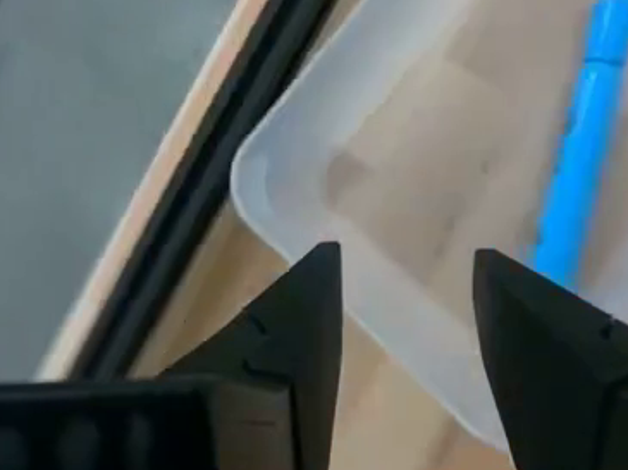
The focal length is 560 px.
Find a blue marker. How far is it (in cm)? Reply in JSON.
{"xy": [616, 12], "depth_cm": 21.0}
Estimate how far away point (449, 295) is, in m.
0.226
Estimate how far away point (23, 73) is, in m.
1.159
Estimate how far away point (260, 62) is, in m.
0.242
